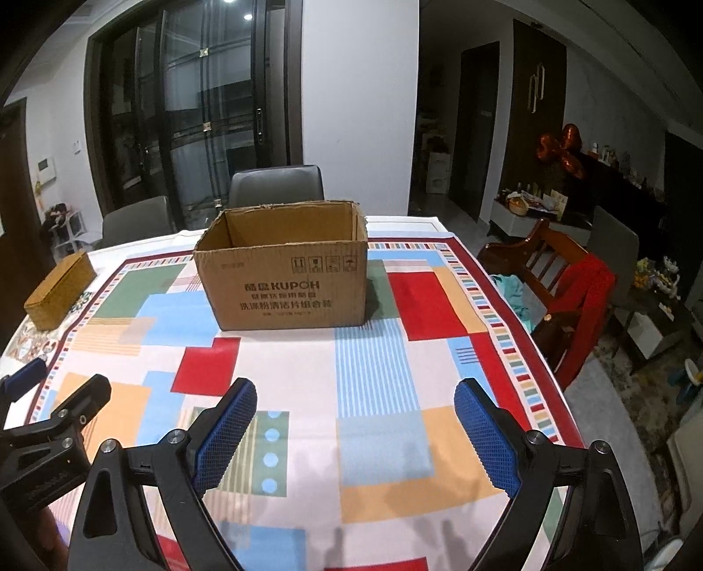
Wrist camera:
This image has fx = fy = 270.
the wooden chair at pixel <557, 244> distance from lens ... 64.0 cm
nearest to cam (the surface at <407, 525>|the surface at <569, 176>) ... The surface at <407, 525>
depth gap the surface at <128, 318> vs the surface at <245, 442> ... 14.8 cm
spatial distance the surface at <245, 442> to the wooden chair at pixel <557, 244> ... 89.3 cm
